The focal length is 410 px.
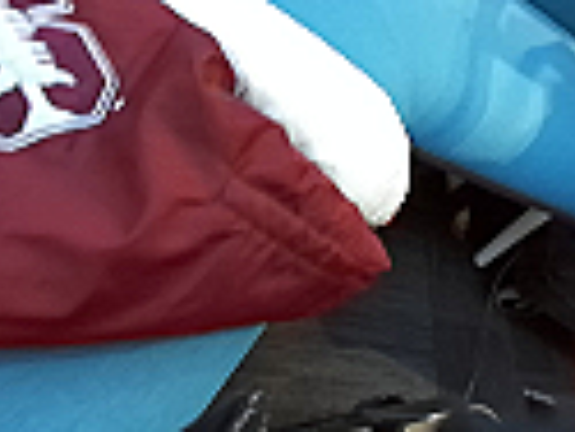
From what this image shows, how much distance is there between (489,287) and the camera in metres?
1.182

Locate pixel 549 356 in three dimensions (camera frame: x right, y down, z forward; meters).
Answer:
(0.767, 0.411, 1.139)

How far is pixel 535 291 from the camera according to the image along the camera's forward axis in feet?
3.439

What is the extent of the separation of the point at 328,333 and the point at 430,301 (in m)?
0.325

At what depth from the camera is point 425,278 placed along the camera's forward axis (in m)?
1.107

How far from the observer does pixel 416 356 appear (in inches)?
38.61

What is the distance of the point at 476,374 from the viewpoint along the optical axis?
1.017 meters

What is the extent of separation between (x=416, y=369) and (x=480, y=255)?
1.418 feet

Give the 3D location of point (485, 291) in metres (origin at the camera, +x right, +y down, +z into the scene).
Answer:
(0.581, 0.223, 1.165)

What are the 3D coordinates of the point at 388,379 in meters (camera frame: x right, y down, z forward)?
(0.234, 0.377, 0.927)

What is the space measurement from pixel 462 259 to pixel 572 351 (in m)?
0.447

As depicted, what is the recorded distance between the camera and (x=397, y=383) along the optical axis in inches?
36.63

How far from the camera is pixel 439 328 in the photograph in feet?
3.427

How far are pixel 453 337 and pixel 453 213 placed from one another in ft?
1.347

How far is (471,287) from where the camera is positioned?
1155mm

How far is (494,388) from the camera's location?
3.329ft

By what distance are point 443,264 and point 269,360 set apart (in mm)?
597
